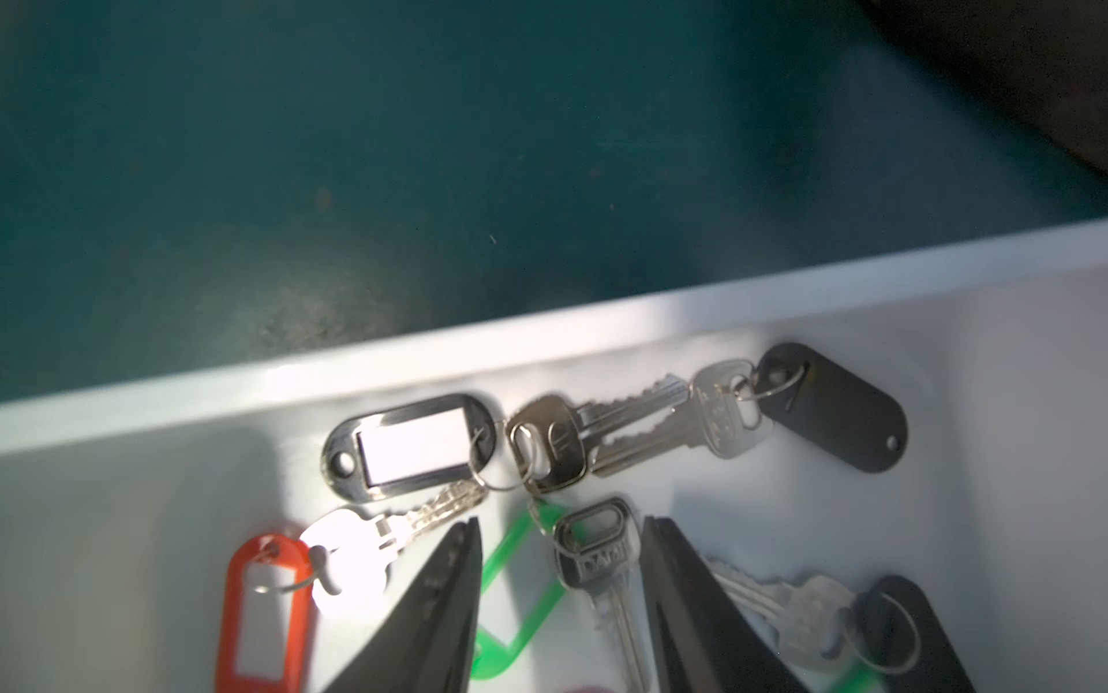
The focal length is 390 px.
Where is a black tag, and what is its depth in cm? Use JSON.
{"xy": [840, 413], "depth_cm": 11.4}
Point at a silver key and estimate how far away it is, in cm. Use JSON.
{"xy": [590, 558], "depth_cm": 10.9}
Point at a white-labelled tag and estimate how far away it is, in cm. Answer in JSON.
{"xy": [415, 447], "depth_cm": 10.7}
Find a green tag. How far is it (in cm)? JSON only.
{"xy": [517, 600], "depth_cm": 11.1}
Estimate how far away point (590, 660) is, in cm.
11.1
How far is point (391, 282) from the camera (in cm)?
11.7
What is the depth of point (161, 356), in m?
0.11
